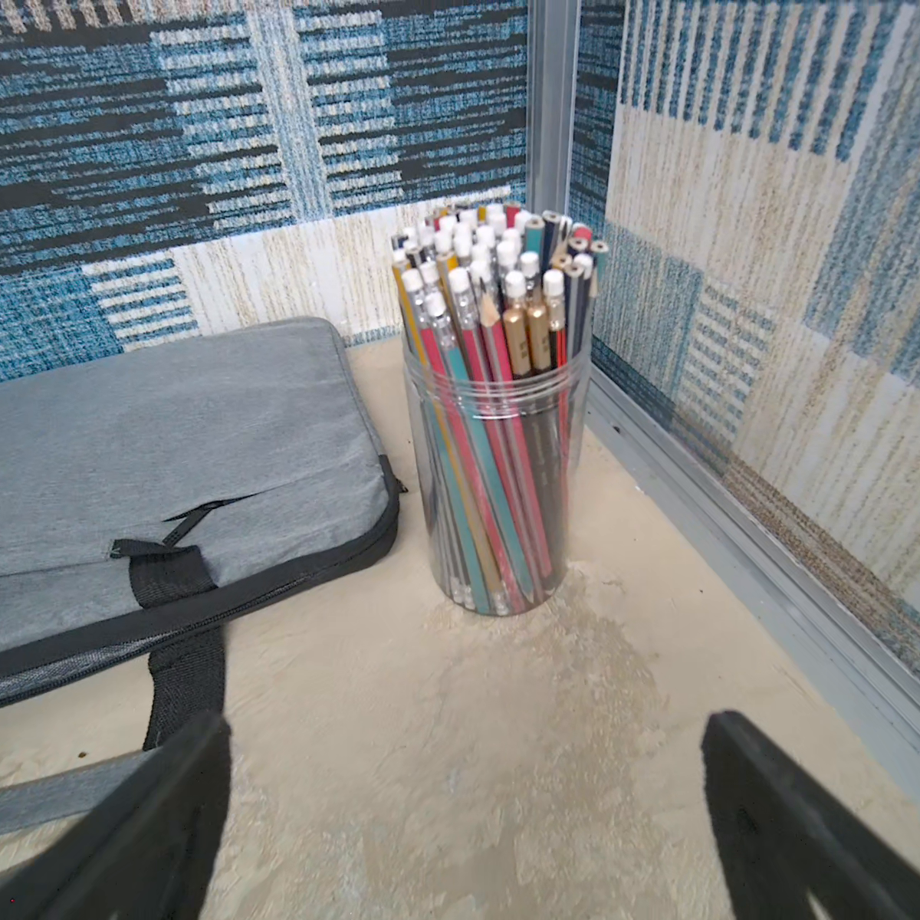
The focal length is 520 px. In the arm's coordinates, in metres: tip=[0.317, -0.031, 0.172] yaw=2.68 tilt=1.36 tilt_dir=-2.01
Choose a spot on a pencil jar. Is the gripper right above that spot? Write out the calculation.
Pencil jar: at (495, 478)
Where the gripper would land: below the image
Gap right in the image ≈ 0.007 m
Gap up in the image ≈ 0.135 m
Image right, in the arm's axes = (cos(yaw), sin(yaw)) = (cos(2.68), sin(2.68)) = (-0.895, 0.445)
Image up, in the arm's axes = (-sin(yaw), cos(yaw)) = (-0.445, -0.895)
Move = gap right · image right + gap up · image up = 0.007 · (-0.895, 0.445) + 0.135 · (-0.445, -0.895) = (-0.066, -0.118) m
Target = tip + move = (0.317, -0.031) + (-0.066, -0.118) = (0.251, -0.149) m
Length of the move = √((-0.066)² + (-0.118)²) = 0.135 m
Lined up (within 0.02 m)? 0.135 ≥ 0.02, so no
